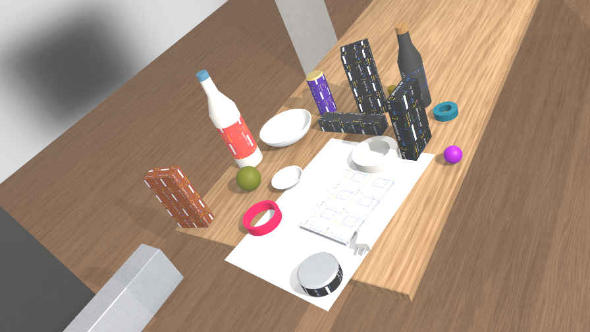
### Depth reading at the point at [390, 82]?
1.35 meters

### Please determine how far apart the box at [363, 77] and the can at [321, 91] are.
0.15 meters

### nearer the camera? the point at [422, 111] or the plug at [365, 239]
the plug at [365, 239]

### what depth is the box at [363, 77] at
1.17 meters

### From where this photo was taken, how far away is the can at [321, 91]?
1.28 meters

### Is it more than 0.7 meters from the camera to the ball at [452, 154]? Write 1 for yes and 0 for no.
1

